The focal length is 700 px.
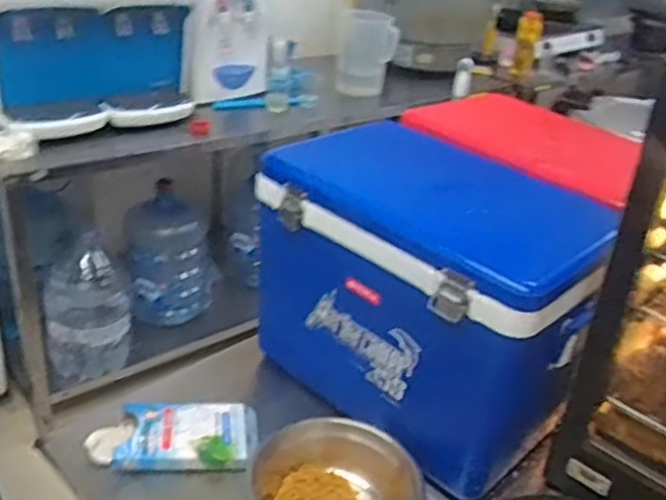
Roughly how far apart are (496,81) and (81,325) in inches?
70.86

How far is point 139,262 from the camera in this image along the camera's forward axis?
2.272 meters

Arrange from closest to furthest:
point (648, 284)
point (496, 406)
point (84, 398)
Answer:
point (648, 284) → point (496, 406) → point (84, 398)

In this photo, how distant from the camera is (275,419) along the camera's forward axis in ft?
4.166

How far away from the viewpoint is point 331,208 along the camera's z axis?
98.9 cm

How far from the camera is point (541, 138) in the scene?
1.375 meters

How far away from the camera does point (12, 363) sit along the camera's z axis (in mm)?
2049

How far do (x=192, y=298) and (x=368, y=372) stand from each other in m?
1.483

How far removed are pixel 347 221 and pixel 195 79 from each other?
138.3 cm

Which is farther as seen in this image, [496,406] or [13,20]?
[13,20]

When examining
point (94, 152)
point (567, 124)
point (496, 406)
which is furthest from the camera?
point (94, 152)

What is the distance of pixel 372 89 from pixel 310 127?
376 millimetres

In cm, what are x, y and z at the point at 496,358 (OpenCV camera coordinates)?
(21.8, 14.4, 92.5)

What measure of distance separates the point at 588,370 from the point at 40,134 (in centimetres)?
146.6

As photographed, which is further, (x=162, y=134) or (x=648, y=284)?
(x=162, y=134)

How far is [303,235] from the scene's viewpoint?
1032 mm

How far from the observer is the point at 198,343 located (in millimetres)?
2487

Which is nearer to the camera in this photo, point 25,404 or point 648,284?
point 648,284

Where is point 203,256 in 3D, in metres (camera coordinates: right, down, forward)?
(-0.440, 0.022, 2.374)

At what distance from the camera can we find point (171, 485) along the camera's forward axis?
1007 mm

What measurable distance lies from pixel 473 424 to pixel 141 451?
1.532ft

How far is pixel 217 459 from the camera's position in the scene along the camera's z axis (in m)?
1.006

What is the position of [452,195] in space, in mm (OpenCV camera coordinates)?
(183, -84, 1062)
